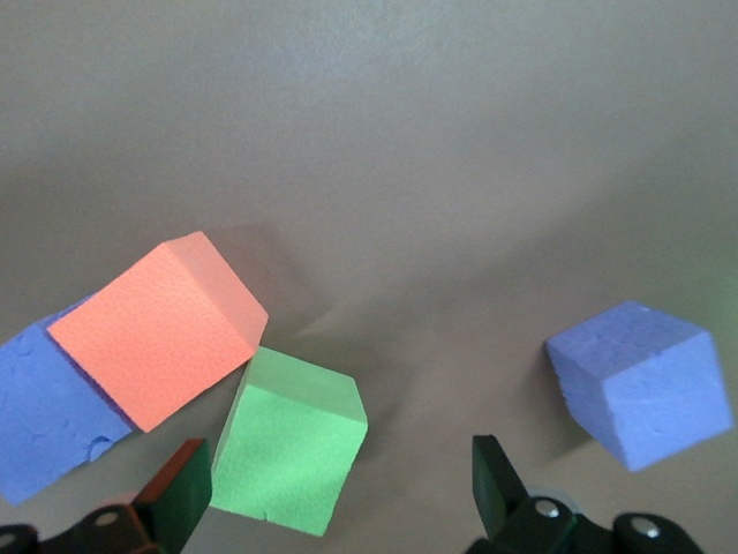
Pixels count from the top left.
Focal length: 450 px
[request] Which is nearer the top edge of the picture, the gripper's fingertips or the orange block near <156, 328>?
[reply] the orange block near <156, 328>
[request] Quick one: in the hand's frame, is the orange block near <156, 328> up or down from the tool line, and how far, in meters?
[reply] up: 0.037
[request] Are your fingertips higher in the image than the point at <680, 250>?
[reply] no
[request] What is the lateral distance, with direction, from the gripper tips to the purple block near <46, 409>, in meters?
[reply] left: 0.124
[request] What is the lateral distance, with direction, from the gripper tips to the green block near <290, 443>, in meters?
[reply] left: 0.025
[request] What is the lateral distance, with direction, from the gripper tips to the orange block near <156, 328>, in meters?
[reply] left: 0.076
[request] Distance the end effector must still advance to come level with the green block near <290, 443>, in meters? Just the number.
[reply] 0.034
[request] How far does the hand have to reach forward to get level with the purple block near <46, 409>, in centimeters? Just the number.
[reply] 2.2
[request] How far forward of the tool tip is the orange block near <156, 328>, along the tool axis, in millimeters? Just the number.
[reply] 22
